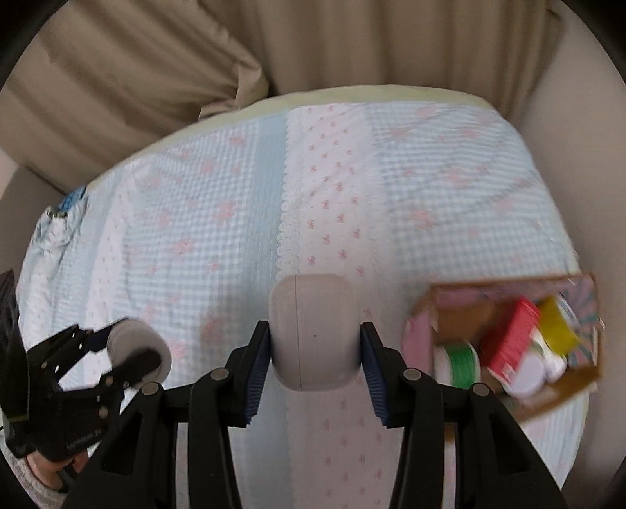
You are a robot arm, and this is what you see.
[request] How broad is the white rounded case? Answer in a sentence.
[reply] A gripper closing on the white rounded case needs an opening of about 4.4 cm.
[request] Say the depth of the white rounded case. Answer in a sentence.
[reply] The range from the camera to the white rounded case is 11.3 cm.
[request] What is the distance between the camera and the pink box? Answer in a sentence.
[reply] From the viewpoint of this photo, the pink box is 23.6 cm away.
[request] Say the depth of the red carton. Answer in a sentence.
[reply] The camera sees the red carton at a depth of 19.4 cm.
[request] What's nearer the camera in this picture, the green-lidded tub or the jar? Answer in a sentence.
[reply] Of the green-lidded tub and the jar, the camera is closer to the jar.
